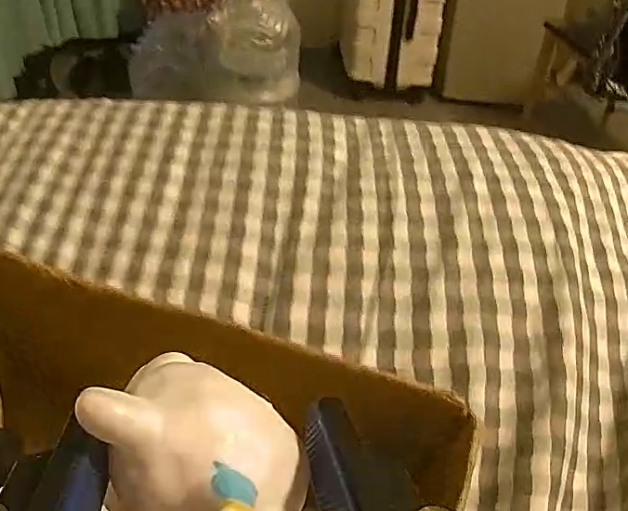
closest to cam between the point at (38,211) and the point at (489,462)? Tell me briefly.
Answer: The point at (489,462), it seems.
Locate the grey-and-white checked cover with one point.
Answer: (536,240)
Tell me the distance from the camera to the point at (202,412). Tell me briefly.
Answer: The camera is 0.101 metres from the point at (202,412).
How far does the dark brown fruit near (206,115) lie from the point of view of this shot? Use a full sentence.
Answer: I can't answer that: there isn't a dark brown fruit in the photo.
